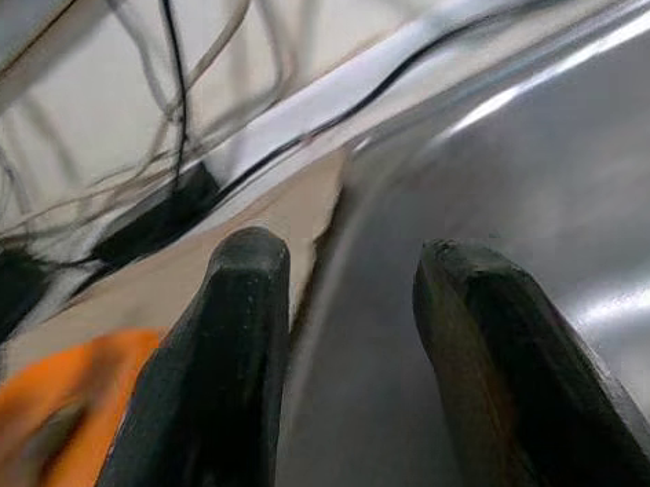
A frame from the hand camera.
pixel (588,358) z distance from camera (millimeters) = 67
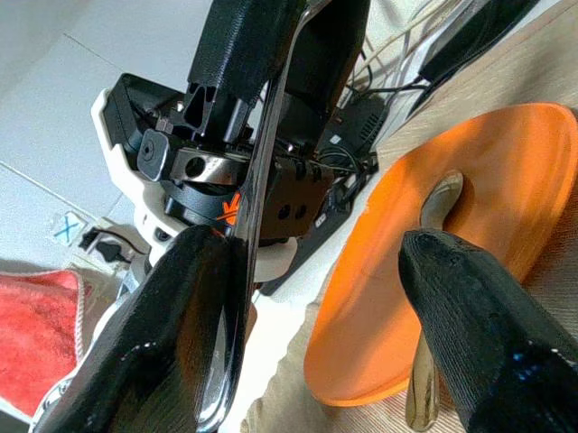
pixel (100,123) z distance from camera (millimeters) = 172
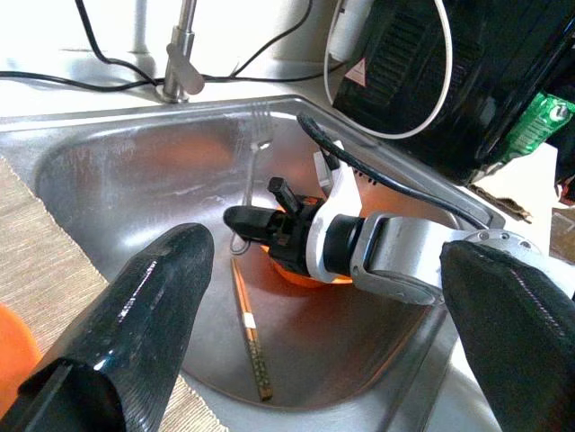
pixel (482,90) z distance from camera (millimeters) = 543
